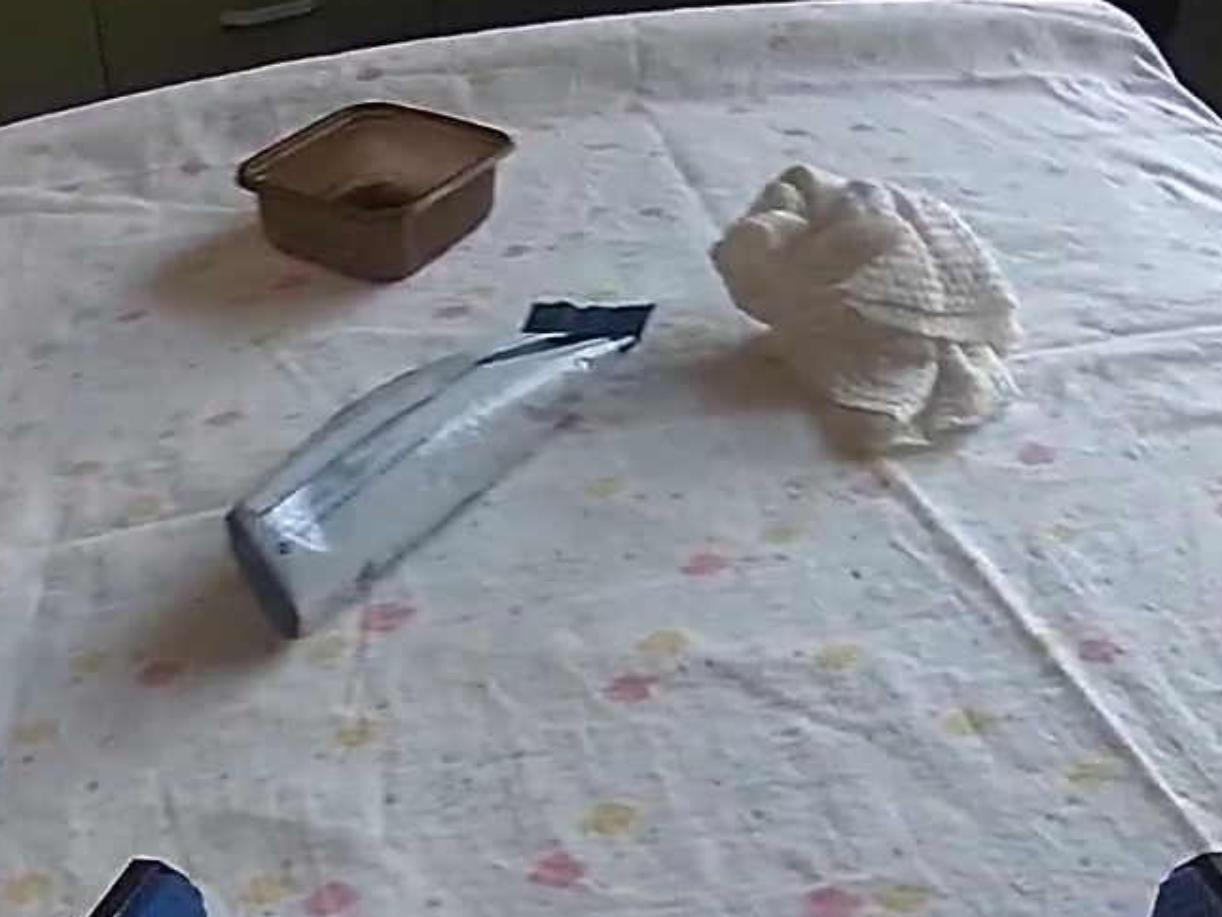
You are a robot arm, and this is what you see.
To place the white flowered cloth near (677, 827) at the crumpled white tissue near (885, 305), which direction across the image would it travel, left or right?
Right

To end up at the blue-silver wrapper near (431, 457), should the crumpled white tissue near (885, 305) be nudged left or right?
Left

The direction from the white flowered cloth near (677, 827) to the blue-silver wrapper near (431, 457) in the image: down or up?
Up

